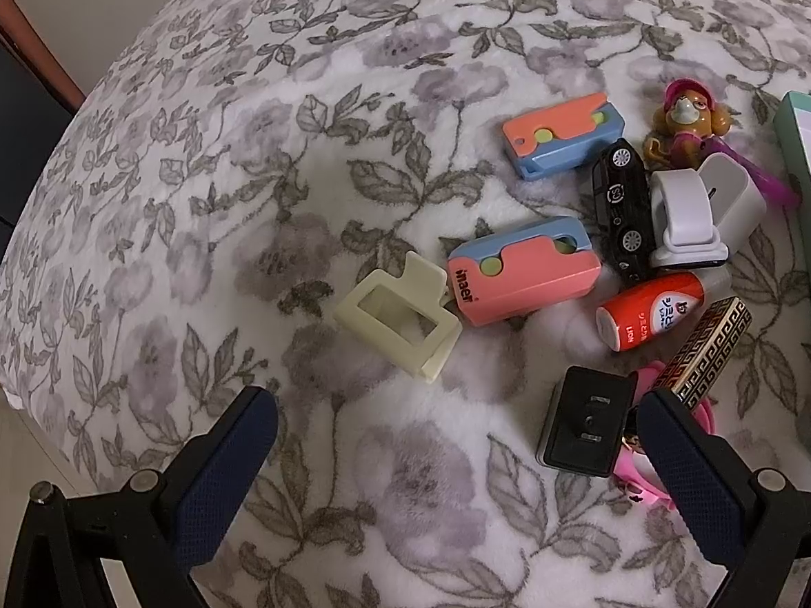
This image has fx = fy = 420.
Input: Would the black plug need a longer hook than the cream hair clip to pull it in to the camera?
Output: no
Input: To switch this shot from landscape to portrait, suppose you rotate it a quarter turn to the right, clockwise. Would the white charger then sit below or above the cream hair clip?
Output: below
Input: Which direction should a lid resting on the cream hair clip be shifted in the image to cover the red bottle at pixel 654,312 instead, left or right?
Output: right
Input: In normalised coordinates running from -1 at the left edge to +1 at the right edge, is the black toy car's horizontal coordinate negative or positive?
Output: positive
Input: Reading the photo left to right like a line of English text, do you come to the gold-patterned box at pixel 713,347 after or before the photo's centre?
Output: after
